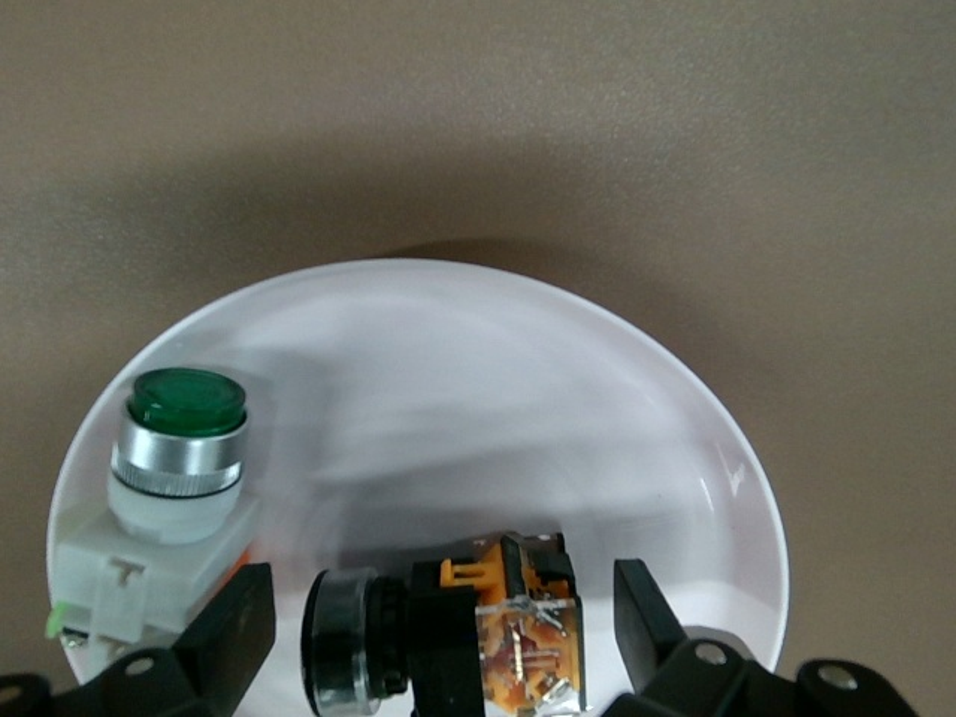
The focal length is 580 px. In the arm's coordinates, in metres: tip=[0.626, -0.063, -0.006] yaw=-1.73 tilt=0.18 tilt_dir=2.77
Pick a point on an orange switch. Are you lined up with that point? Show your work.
Orange switch: at (478, 619)
Going straight down, the gripper lands at: (443, 571)
Error right in the image ≈ 0.012 m
Error up in the image ≈ 0.003 m
Image right, in the arm's axes = (cos(yaw), sin(yaw)) = (cos(-1.73), sin(-1.73)) = (-0.159, -0.987)
Image up, in the arm's axes = (-sin(yaw), cos(yaw)) = (0.987, -0.159)
Move = error right × image right + error up × image up = 0.012 × (-0.159, -0.987) + 0.003 × (0.987, -0.159) = (0.001, -0.012) m
Target = tip + move = (0.626, -0.063) + (0.001, -0.012) = (0.627, -0.075) m
Length of the move = √(0.001² + (-0.012)²) = 0.012 m
Lined up (within 0.02 m)? 0.012 < 0.02, so yes
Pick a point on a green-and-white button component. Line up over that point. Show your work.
Green-and-white button component: at (166, 495)
Going straight down, the gripper lands at: (443, 571)
Error right in the image ≈ -0.056 m
Error up in the image ≈ 0.041 m
Image right, in the arm's axes = (cos(yaw), sin(yaw)) = (cos(-1.73), sin(-1.73)) = (-0.159, -0.987)
Image up, in the arm's axes = (-sin(yaw), cos(yaw)) = (0.987, -0.159)
Move = error right × image right + error up × image up = -0.056 × (-0.159, -0.987) + 0.041 × (0.987, -0.159) = (0.049, 0.049) m
Target = tip + move = (0.626, -0.063) + (0.049, 0.049) = (0.675, -0.014) m
Length of the move = √(0.049² + 0.049²) = 0.069 m
Lined up already (within 0.02 m)? 0.069 ≥ 0.02, so no
